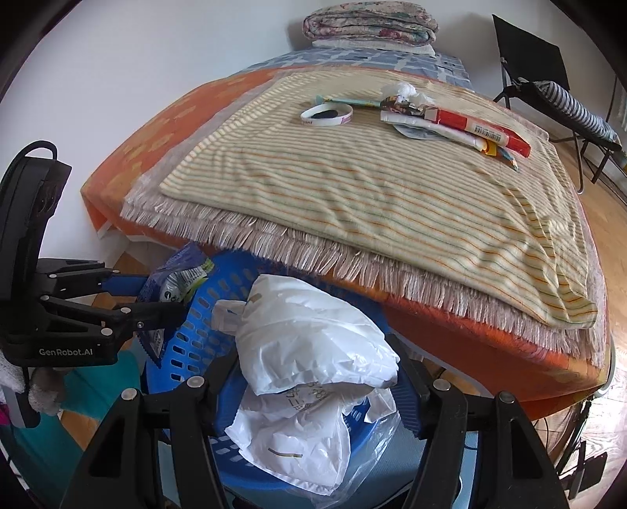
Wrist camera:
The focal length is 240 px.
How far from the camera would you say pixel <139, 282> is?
16.1 cm
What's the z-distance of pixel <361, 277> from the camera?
17.0 cm
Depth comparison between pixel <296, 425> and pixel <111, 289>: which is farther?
pixel <111, 289>
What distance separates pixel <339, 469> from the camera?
9.8 cm
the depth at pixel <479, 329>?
14.2 cm
